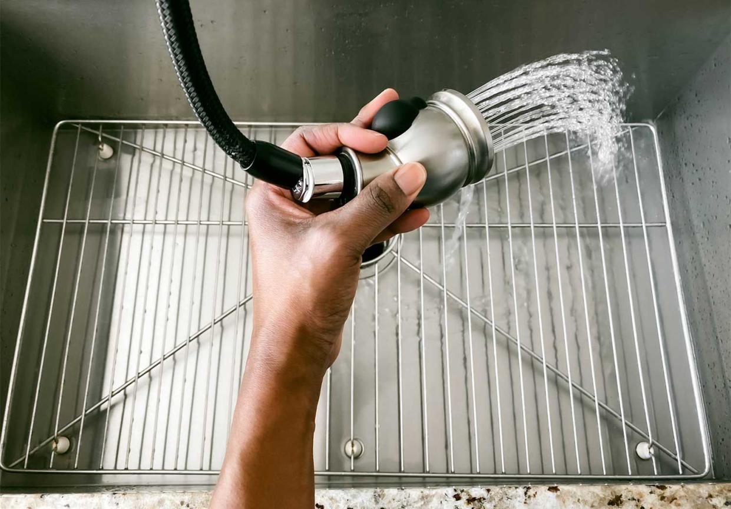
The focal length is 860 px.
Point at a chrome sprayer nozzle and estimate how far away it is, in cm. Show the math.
Pixel: (422, 143)
Edge pixels: (291, 190), (489, 132)
Size in the image = sqrt((489 - 291)**2 + (190 - 132)**2) = 206 px
True size ~ 13.0 cm
Depth = focal length * true size / size in the image = 860 * 13.0 / 206 = 54.3 cm
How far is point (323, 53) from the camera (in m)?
0.739
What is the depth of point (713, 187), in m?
0.730
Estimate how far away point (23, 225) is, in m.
0.763
